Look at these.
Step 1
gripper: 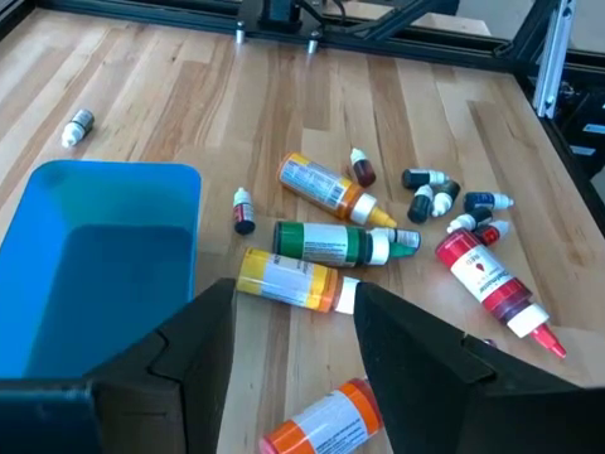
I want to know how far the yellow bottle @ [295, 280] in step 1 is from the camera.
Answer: 308 mm.
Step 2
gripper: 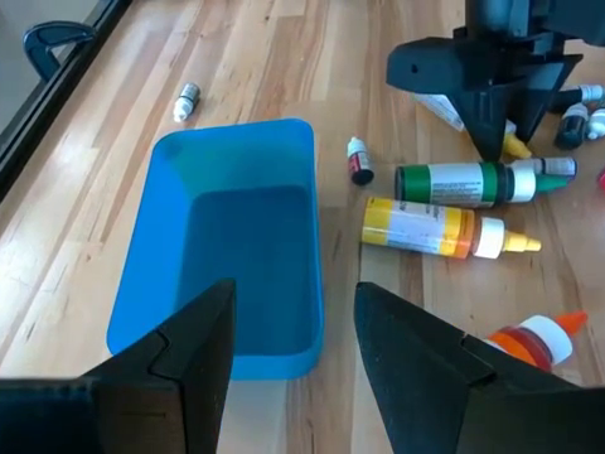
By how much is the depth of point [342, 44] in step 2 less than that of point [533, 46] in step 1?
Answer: 160 mm.
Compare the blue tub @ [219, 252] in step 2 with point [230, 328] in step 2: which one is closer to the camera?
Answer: Point [230, 328] in step 2.
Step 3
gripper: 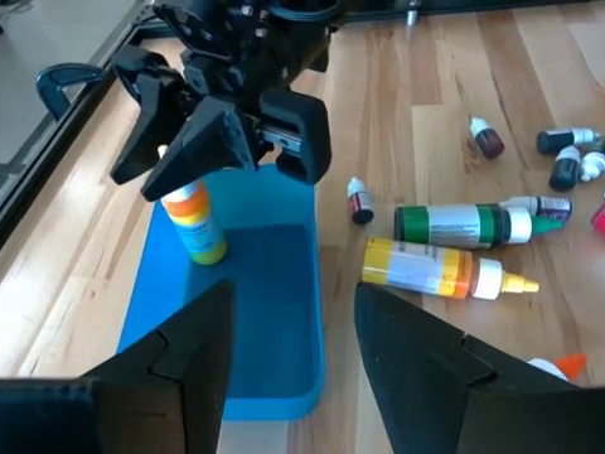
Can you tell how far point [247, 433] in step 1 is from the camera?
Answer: 264 mm.
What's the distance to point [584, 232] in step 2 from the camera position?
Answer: 312 mm.
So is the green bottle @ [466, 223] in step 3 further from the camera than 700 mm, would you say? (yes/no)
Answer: No.
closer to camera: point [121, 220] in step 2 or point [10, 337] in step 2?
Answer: Point [10, 337] in step 2.
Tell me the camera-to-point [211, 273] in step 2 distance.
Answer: 317 mm.
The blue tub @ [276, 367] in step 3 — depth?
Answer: 289 mm.
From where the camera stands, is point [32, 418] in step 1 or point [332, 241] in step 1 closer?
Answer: Point [32, 418] in step 1.
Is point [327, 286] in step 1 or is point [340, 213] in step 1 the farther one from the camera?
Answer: Point [340, 213] in step 1.
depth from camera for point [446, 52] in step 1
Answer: 629 mm.
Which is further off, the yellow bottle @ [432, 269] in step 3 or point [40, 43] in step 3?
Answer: Point [40, 43] in step 3.
